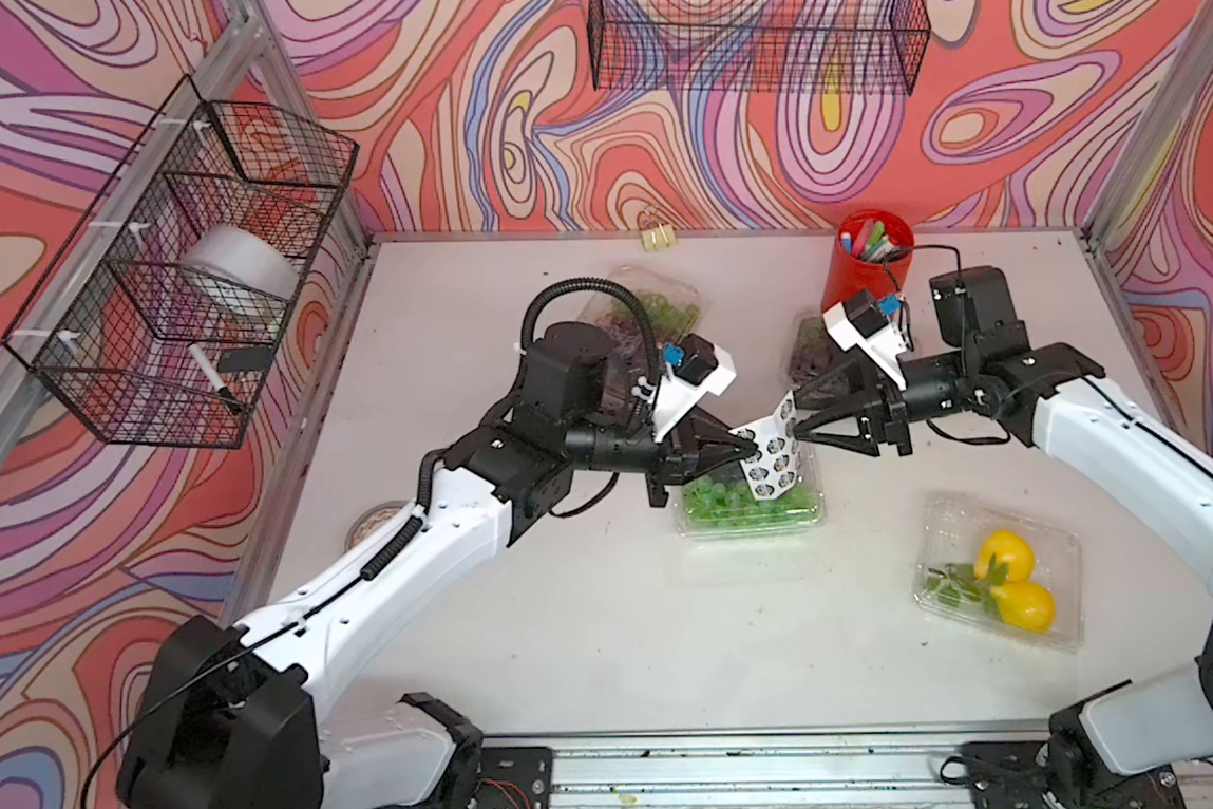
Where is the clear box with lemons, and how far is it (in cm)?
(973, 568), 85.1 cm
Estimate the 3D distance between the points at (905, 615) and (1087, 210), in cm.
74.3
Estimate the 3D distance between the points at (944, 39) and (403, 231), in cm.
87.0
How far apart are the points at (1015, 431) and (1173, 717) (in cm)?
22.2
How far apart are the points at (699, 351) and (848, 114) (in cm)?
61.8
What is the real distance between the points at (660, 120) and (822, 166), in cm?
25.9
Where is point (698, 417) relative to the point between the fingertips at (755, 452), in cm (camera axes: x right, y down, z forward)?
-5.3, -3.6, -2.9
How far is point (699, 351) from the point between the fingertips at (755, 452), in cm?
14.4
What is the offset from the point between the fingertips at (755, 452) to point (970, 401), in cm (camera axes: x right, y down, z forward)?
18.2, -5.3, -4.8
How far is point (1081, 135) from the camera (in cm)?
113.0
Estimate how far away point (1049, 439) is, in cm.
59.6
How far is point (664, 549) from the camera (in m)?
0.912
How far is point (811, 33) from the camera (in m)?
1.018
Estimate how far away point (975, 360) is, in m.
0.658
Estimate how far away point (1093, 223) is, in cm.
124.4
